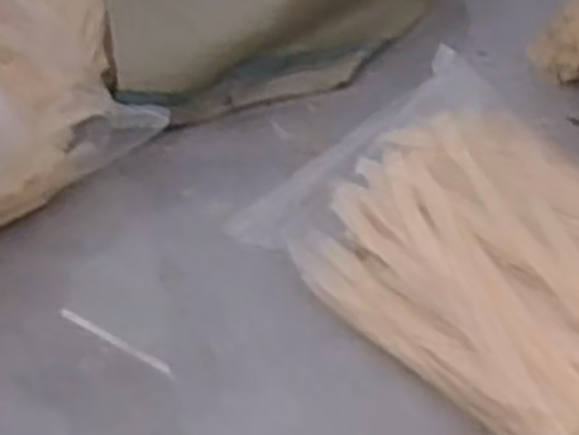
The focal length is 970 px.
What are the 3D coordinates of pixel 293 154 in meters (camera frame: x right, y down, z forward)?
(0.005, -0.066, 1.030)

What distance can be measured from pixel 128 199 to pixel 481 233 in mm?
357

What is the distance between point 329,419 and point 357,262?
140mm

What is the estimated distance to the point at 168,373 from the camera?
2.728ft

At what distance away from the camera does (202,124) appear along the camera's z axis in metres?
1.05

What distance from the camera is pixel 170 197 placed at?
97.0cm

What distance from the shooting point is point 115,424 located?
806mm

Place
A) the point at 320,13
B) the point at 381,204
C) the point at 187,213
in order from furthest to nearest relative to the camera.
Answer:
the point at 320,13, the point at 187,213, the point at 381,204

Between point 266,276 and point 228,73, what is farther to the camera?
point 228,73

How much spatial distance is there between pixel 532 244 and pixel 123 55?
0.45m

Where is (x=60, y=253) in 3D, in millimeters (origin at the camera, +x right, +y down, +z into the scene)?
(-214, 34, 921)

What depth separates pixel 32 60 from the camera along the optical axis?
943 millimetres

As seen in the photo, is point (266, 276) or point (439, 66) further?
point (439, 66)

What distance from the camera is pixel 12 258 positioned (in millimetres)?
913

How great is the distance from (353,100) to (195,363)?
0.39 m

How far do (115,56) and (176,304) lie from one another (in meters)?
0.27

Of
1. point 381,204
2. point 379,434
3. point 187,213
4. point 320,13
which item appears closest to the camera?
point 379,434

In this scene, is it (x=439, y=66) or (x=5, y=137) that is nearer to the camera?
(x=5, y=137)

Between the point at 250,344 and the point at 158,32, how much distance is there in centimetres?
34.6

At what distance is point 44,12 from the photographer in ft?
3.23

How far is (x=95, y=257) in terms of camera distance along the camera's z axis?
924mm

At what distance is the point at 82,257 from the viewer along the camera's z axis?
0.92 m

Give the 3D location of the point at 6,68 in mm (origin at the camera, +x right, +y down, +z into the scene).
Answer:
(-264, -139, 919)
